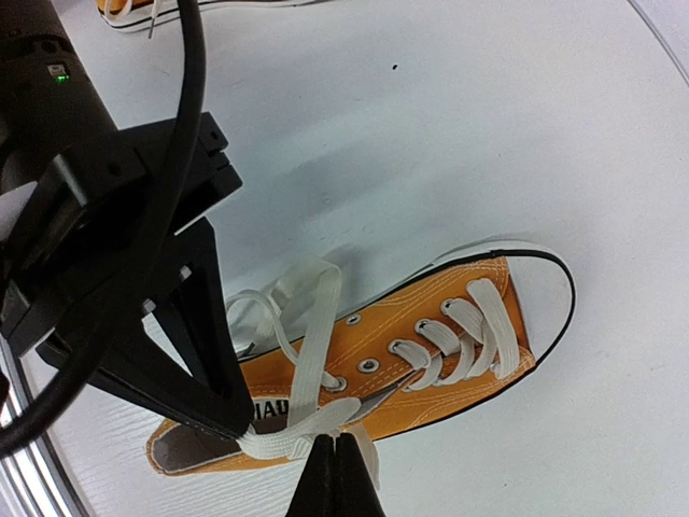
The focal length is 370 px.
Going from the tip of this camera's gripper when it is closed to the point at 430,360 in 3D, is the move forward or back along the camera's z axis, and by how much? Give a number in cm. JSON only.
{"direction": "forward", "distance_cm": 6.7}

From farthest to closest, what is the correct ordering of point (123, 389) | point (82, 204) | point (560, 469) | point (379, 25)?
1. point (379, 25)
2. point (560, 469)
3. point (123, 389)
4. point (82, 204)

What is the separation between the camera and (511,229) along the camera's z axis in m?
0.23

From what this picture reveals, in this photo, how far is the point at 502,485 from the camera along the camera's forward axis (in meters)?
0.21

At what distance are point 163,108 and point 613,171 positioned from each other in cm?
35.4

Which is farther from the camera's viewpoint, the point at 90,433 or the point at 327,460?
the point at 90,433

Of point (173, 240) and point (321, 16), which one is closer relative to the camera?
point (173, 240)

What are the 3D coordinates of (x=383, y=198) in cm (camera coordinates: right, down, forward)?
(3.0, -3.8, 23.2)

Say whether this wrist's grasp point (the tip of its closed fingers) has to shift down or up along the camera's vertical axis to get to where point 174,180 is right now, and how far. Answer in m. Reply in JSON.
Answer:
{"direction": "up", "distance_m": 0.069}

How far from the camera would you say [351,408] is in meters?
0.14

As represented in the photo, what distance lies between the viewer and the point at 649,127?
0.24 metres

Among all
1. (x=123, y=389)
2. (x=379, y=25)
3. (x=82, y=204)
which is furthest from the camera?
(x=379, y=25)

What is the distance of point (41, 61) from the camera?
77mm

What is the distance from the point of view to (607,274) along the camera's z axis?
0.734 ft

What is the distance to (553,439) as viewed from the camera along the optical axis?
0.21 meters

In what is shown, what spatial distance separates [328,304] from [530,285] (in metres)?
0.11

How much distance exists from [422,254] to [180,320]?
0.15m

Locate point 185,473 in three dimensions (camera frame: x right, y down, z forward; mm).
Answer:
(-72, 102, 147)

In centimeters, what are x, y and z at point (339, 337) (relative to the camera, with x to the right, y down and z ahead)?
(0.1, 3.8, 17.7)

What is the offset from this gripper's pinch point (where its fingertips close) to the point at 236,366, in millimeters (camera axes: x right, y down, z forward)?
(-40, -11, 39)

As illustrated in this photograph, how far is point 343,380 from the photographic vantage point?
0.518 feet

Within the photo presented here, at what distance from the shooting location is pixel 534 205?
231 mm

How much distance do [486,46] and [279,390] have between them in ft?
0.94

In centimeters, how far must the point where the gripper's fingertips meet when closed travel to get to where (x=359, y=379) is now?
6.5

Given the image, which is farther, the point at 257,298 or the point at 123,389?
the point at 257,298

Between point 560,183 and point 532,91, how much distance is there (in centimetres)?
7.8

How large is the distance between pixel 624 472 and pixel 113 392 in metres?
0.35
